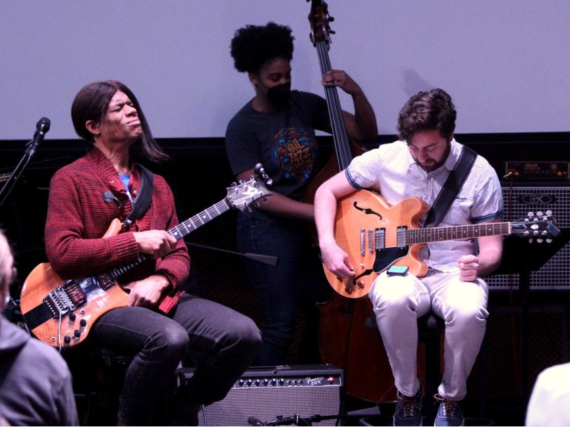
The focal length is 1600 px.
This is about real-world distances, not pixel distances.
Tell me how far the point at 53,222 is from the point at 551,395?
3980 mm

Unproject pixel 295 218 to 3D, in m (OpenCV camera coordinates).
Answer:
(0.05, 0.03, 7.83)

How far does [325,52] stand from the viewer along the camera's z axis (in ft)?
27.0

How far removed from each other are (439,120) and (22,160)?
5.76 ft

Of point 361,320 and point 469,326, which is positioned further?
point 361,320

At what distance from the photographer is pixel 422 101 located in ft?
22.2

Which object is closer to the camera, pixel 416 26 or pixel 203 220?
pixel 203 220

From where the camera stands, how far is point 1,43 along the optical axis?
28.9 feet

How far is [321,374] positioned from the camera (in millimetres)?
6933

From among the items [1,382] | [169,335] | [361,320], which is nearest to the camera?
[1,382]

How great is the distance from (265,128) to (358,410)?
4.99 ft

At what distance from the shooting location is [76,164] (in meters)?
6.66

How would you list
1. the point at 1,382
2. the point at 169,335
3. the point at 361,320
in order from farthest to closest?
the point at 361,320 > the point at 169,335 > the point at 1,382

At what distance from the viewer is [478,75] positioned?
8.62 metres

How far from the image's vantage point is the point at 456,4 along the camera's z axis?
8.62m

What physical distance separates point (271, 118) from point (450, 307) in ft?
6.80

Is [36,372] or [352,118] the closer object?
[36,372]

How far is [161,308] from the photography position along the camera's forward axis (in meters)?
6.47

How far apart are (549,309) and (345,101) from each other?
166 centimetres

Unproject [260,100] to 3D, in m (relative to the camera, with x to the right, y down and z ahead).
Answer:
(-0.12, -0.58, 8.15)

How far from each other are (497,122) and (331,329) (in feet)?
5.57

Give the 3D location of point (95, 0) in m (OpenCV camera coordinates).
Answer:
(-1.04, -1.17, 8.82)

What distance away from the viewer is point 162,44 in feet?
29.0
